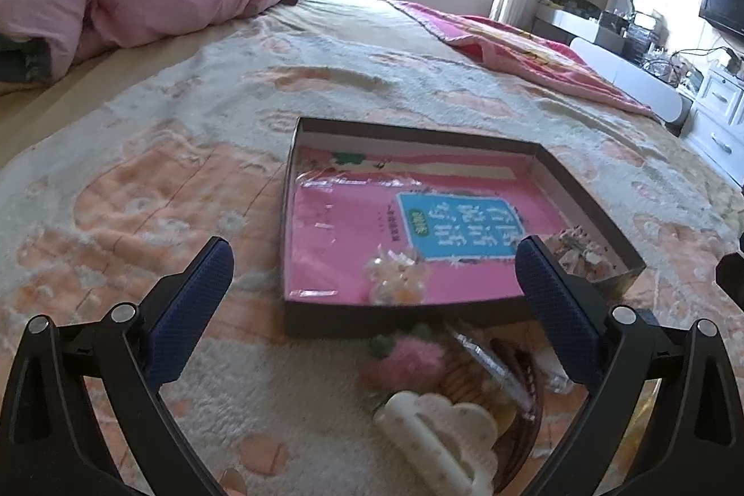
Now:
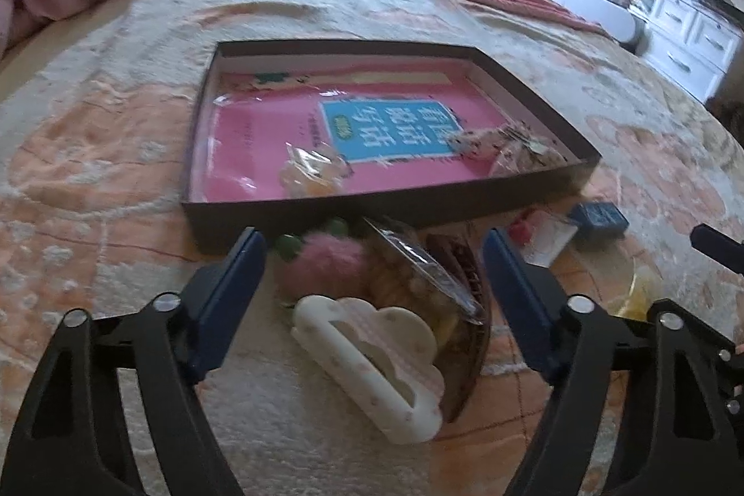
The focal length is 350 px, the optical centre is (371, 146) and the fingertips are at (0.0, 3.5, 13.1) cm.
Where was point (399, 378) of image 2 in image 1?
[463, 459]
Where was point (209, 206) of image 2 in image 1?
[310, 303]
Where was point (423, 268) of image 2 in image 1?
[491, 371]
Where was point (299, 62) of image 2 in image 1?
[377, 146]
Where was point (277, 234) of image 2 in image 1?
[369, 333]
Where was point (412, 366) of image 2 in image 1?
[476, 450]
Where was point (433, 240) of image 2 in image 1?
[499, 344]
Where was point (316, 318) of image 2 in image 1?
[404, 411]
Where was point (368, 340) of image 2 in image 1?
[443, 429]
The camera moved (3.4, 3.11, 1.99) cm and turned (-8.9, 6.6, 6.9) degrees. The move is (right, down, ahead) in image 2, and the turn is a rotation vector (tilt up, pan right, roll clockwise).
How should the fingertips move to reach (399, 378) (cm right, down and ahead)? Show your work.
Match in image 1: (463, 459)
Lens distortion: too large to triangulate
Depth ≈ 11.3 cm
Right of the camera ≈ 1.1 cm
Down from the camera ≈ 8.9 cm
Offset = (right, down, depth) - fingertips = (1.1, 8.9, 11.3) - (0.0, 3.5, 13.1) = (1.1, 5.4, -1.8) cm
Between the fingers? no
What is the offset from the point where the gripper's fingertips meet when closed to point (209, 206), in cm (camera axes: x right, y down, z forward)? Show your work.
Match in image 1: (310, 303)
Lens distortion: too large to triangulate
Depth ≈ 15.1 cm
Right of the camera ≈ -7.7 cm
Down from the camera ≈ 2.8 cm
Offset = (right, down, depth) - fingertips = (-7.7, 2.8, 15.1) - (0.0, 3.5, 13.1) = (-7.7, -0.7, 2.0) cm
Between the fingers? no
